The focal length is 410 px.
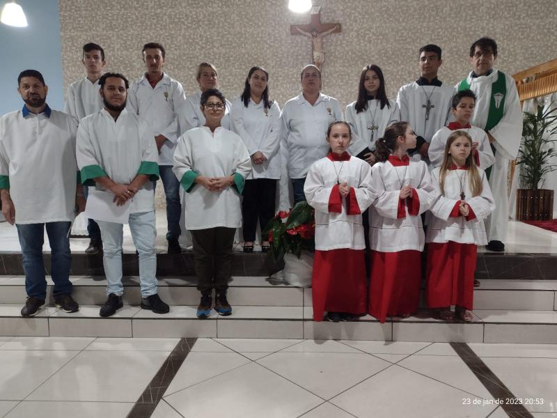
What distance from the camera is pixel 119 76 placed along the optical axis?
2623mm

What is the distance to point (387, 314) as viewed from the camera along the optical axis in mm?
2566

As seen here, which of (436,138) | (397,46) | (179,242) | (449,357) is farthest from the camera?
(397,46)

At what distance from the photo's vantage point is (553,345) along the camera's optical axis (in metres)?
2.46

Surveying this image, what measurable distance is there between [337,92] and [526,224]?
9.91 ft

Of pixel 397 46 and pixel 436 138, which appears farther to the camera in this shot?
pixel 397 46

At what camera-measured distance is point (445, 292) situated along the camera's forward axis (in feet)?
8.08

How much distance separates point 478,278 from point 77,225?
3821 millimetres

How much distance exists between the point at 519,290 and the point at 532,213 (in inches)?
111

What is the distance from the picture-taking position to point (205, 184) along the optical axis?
253 cm

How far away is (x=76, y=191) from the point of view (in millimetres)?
2832

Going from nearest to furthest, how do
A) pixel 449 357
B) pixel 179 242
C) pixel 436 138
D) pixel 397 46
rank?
1. pixel 449 357
2. pixel 436 138
3. pixel 179 242
4. pixel 397 46

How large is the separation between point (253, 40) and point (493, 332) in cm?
505

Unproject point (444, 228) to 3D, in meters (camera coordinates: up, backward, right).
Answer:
(-0.12, -2.46, 0.99)

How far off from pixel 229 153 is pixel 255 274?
97 cm

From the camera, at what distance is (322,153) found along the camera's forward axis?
123 inches

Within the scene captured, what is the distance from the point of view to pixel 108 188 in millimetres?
2549

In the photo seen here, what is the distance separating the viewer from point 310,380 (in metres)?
2.07

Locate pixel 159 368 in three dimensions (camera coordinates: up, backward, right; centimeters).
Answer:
(-85, -222, -64)

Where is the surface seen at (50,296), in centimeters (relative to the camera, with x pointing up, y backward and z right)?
(-61, -288, -159)

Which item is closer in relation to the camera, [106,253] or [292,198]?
[106,253]

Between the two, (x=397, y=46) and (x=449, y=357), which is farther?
(x=397, y=46)

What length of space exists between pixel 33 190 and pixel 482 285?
9.94 ft
